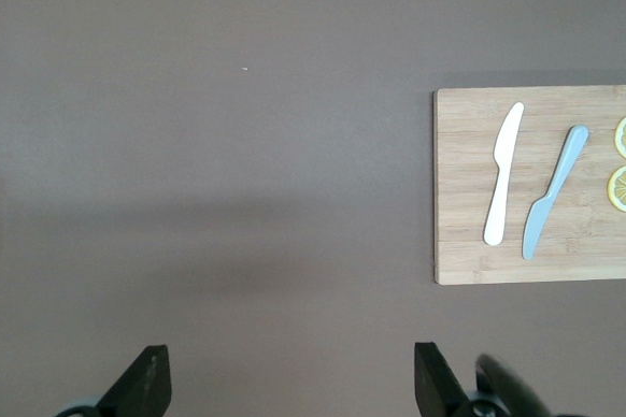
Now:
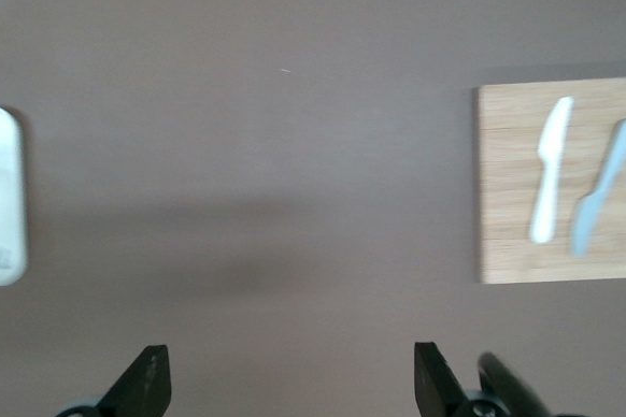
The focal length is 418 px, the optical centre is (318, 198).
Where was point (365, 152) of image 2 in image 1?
[323, 152]
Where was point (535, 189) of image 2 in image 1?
[488, 192]
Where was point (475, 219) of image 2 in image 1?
[431, 221]
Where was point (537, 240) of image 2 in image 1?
[490, 242]
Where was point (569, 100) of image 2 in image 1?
[522, 106]
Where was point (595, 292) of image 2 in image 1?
[546, 294]
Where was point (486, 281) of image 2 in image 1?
[442, 281]
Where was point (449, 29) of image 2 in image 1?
[408, 33]
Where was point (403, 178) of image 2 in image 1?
[361, 179]
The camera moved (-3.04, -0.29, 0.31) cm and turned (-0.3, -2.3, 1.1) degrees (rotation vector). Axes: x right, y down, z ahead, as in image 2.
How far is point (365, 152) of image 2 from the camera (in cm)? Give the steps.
In image 1: (323, 152)
Lens distortion: small
With the camera's turn undone = (323, 152) rotated by (0.3, 2.3, -1.1) degrees = (339, 149)
Shift in x = 339 - 365 = -26 px
Pixels from centre = 339 - 318 = 21 px
Depth = (focal length × move right - pixels from centre × move ahead) / shift = (418 × (-3.04) - 21 × 0.31) / (-26) = (-1270.72 - 6.51) / (-26) = -1277.23 / (-26) = 49.1 cm
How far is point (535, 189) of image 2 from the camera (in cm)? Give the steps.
In image 1: (488, 192)
Lens distortion: small
With the camera's turn undone = (488, 192) rotated by (0.3, 2.3, -1.1) degrees = (508, 186)
Shift in x = 508 - 535 = -27 px
Pixels from centre = 508 - 318 = 190 px
Depth = (focal length × move right - pixels from centre × move ahead) / shift = (418 × (-3.04) - 190 × 0.31) / (-27) = (-1270.72 - 58.9) / (-27) = -1329.62 / (-27) = 49.2 cm
